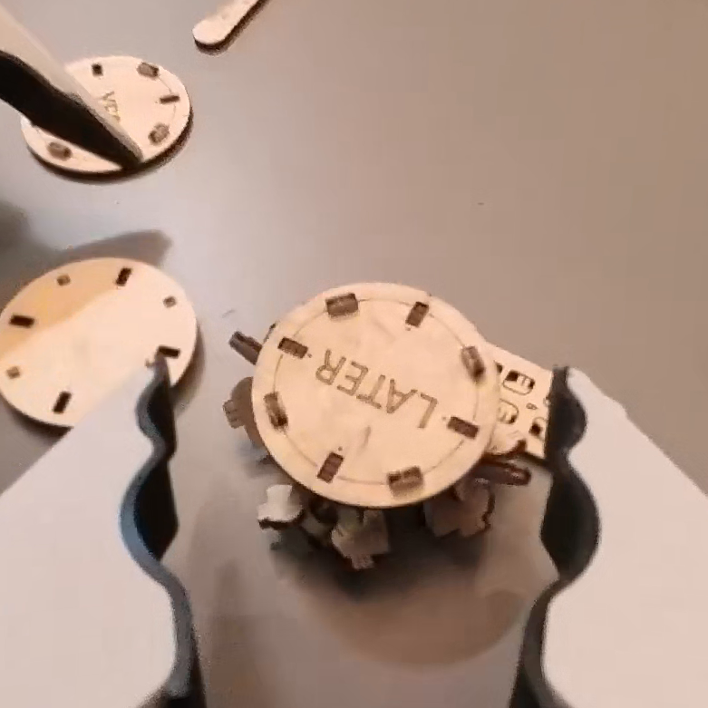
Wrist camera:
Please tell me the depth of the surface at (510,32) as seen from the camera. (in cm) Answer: 27.4 centimetres.
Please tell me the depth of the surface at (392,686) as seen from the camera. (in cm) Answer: 15.1 centimetres.
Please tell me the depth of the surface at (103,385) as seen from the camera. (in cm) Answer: 18.7 centimetres.
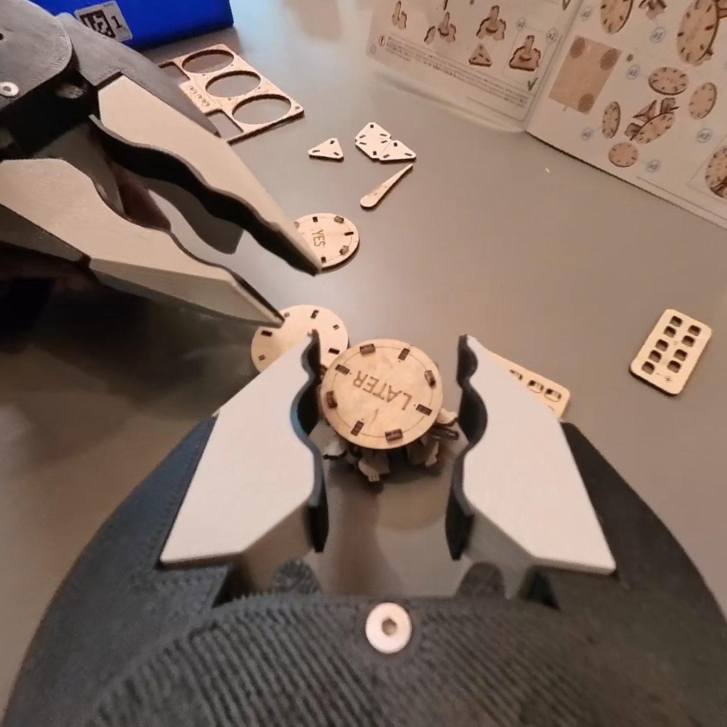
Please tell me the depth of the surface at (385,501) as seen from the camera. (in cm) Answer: 16.6 centimetres.
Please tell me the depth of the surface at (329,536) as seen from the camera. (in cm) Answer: 16.1 centimetres.
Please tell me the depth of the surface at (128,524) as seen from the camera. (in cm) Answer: 7.0 centimetres.
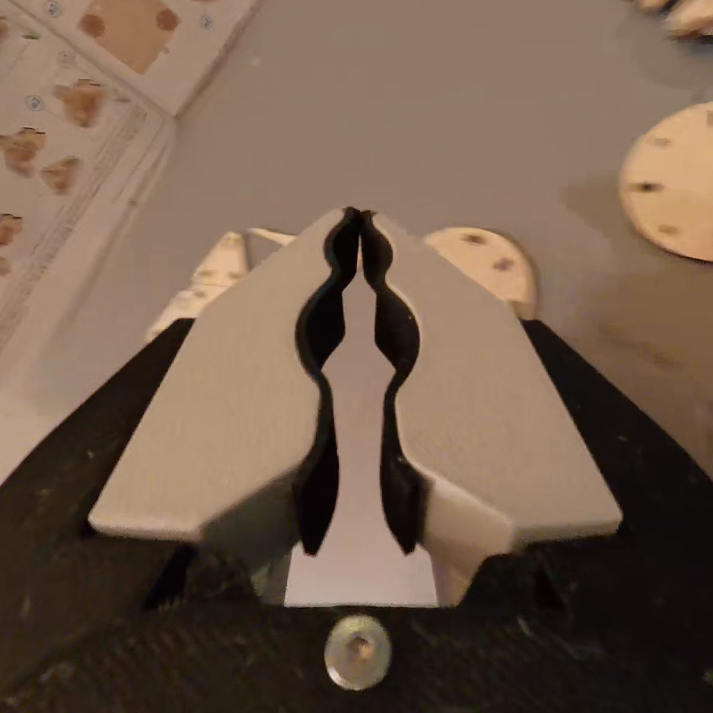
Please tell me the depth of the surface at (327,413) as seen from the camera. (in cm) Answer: 8.1 centimetres.
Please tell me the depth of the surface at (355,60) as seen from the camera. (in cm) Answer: 24.6 centimetres.
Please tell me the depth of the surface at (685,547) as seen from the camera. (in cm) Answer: 6.6 centimetres.
